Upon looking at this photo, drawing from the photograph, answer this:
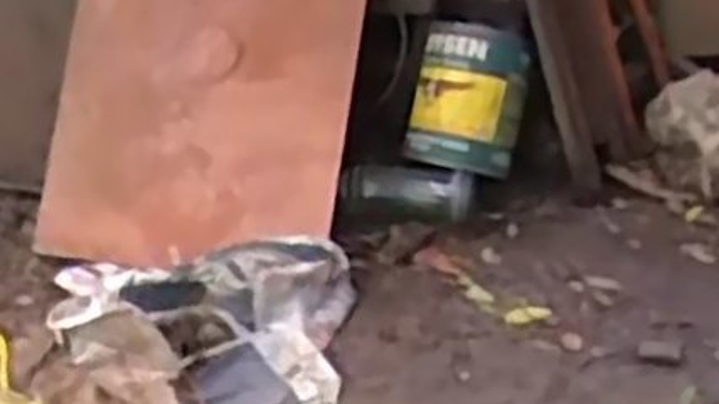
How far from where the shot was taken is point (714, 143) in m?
1.82

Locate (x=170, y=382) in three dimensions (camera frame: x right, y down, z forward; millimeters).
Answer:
(-210, 201, 1341)

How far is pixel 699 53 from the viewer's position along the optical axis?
234.0cm

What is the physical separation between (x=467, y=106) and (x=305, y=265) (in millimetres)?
411

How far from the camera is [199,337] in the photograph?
4.606ft

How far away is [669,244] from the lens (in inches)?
69.32

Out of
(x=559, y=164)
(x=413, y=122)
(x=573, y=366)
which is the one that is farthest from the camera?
(x=559, y=164)

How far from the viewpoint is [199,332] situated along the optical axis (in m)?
1.41

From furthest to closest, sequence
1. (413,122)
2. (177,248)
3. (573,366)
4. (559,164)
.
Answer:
(559,164) → (413,122) → (177,248) → (573,366)

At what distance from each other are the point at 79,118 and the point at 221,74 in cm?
20.4

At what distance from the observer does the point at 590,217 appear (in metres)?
1.80

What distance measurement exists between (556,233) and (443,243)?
171 mm

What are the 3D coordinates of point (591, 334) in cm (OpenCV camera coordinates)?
(29.6, 16.9, 153.8)

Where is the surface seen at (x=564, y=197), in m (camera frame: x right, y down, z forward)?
(0.319, -0.006, 1.881)

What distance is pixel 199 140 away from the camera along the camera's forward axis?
1689mm

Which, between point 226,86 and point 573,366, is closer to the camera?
point 573,366

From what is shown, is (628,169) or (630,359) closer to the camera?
(630,359)

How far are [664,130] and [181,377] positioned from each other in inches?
35.11

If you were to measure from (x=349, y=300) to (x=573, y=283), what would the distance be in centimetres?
30.9

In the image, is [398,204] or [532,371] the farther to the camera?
[398,204]

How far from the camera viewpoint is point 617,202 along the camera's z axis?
1846 mm

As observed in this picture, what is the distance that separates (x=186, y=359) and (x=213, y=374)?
2.14 inches

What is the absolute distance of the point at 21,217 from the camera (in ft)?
5.93
